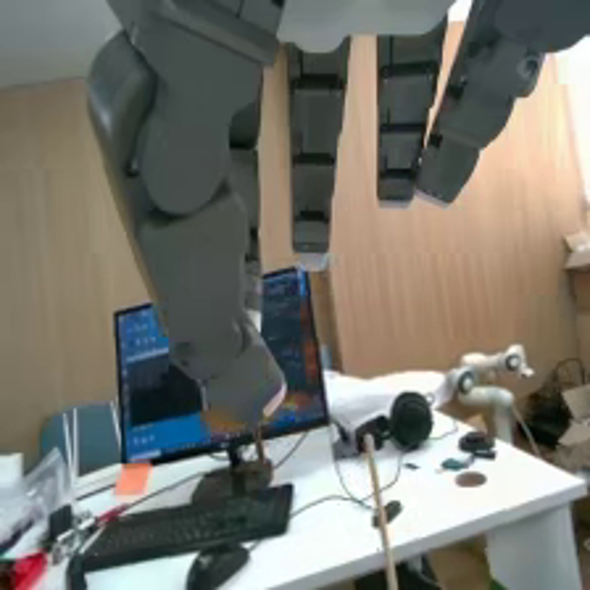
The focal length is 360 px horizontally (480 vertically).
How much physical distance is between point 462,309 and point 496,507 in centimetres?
222.1

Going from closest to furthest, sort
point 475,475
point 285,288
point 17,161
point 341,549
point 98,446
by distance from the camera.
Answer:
point 341,549 → point 475,475 → point 285,288 → point 98,446 → point 17,161

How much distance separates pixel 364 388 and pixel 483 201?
7.292 feet

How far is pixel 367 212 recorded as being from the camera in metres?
2.559

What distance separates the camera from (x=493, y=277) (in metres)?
2.708

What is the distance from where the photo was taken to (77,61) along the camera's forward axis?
2168 millimetres

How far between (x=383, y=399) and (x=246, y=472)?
0.404m

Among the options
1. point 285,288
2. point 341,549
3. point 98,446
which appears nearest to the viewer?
point 341,549

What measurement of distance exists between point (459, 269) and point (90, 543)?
8.397 feet

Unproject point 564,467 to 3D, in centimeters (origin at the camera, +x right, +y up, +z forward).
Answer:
(128.4, -63.3, 172.7)

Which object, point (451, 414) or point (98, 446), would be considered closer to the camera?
point (98, 446)

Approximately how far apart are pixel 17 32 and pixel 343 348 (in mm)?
2279

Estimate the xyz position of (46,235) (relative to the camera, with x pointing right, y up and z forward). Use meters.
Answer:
(-1.756, 0.303, 2.485)

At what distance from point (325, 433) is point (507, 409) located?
178.4 centimetres

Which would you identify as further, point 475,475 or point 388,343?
point 388,343

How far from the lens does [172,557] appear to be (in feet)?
2.268

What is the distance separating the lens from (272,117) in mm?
2635

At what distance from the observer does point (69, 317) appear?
249.7cm

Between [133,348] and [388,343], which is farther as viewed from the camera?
[388,343]

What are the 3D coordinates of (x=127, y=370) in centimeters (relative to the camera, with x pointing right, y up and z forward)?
(-46.0, -15.5, 96.6)

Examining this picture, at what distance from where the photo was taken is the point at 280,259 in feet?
8.704

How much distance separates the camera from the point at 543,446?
8.355 ft

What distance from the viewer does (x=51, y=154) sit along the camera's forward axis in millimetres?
2471
